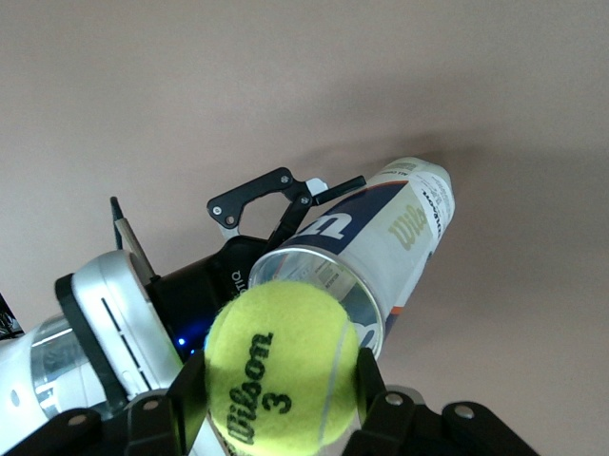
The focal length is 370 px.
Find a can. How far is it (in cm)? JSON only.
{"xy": [364, 252], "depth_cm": 18.8}
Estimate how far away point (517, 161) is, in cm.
30.2
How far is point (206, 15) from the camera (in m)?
0.378
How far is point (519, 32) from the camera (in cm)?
26.6
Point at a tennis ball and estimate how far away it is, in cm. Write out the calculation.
Location: (282, 349)
Endpoints: (206, 368), (354, 368)
Size in pixels = 354 - 206 = 148 px
True size ~ 5.6 cm
Distance = focal length * true size / size in pixels = 370 * 5.6 / 148 = 14.0 cm
